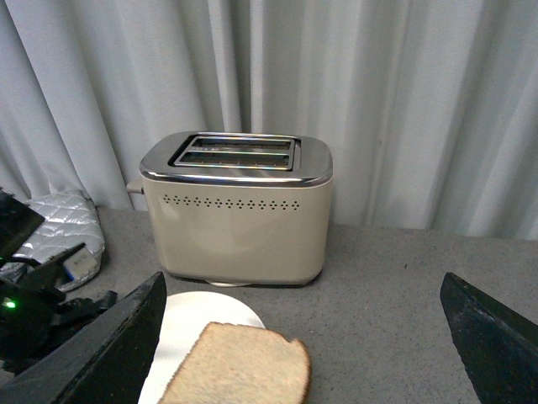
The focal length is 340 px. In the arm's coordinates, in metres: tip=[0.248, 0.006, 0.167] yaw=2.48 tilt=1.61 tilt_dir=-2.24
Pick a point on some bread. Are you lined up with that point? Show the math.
Bread: at (236, 364)
Where the gripper would land if it went straight down: below the picture
Offset right in the picture ≈ -0.049 m
Offset up in the picture ≈ 0.154 m
Picture right, in the arm's axes = (cos(yaw), sin(yaw)) = (cos(2.48), sin(2.48)) = (-0.789, 0.614)
Picture up, in the arm's axes = (-sin(yaw), cos(yaw)) = (-0.614, -0.789)
Move = offset right × picture right + offset up × picture up = -0.049 × (-0.789, 0.614) + 0.154 × (-0.614, -0.789) = (-0.056, -0.152) m
New position = tip + move = (0.248, 0.006) + (-0.056, -0.152) = (0.192, -0.146) m
Distance to move = √((-0.056)² + (-0.152)²) = 0.162 m
Lined up (within 0.02 m)? 0.162 ≥ 0.02, so no
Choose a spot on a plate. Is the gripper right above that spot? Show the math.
Plate: at (189, 310)
Where the gripper would land if it went straight down: below the picture
Offset right in the picture ≈ -0.121 m
Offset up in the picture ≈ 0.249 m
Picture right, in the arm's axes = (cos(yaw), sin(yaw)) = (cos(2.48), sin(2.48)) = (-0.789, 0.614)
Picture up, in the arm's axes = (-sin(yaw), cos(yaw)) = (-0.614, -0.789)
Move = offset right × picture right + offset up × picture up = -0.121 × (-0.789, 0.614) + 0.249 × (-0.614, -0.789) = (-0.057, -0.271) m
New position = tip + move = (0.248, 0.006) + (-0.057, -0.271) = (0.191, -0.265) m
Distance to move = √((-0.057)² + (-0.271)²) = 0.277 m
Lined up (within 0.02 m)? 0.277 ≥ 0.02, so no
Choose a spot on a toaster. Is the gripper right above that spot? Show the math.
Toaster: at (239, 201)
Where the gripper would land if it went straight down: below the picture
Offset right in the picture ≈ -0.046 m
Offset up in the picture ≈ 0.286 m
Picture right, in the arm's axes = (cos(yaw), sin(yaw)) = (cos(2.48), sin(2.48)) = (-0.789, 0.614)
Picture up, in the arm's axes = (-sin(yaw), cos(yaw)) = (-0.614, -0.789)
Move = offset right × picture right + offset up × picture up = -0.046 × (-0.789, 0.614) + 0.286 × (-0.614, -0.789) = (-0.139, -0.254) m
New position = tip + move = (0.248, 0.006) + (-0.139, -0.254) = (0.109, -0.248) m
Distance to move = √((-0.139)² + (-0.254)²) = 0.290 m
Lined up (within 0.02 m)? 0.290 ≥ 0.02, so no
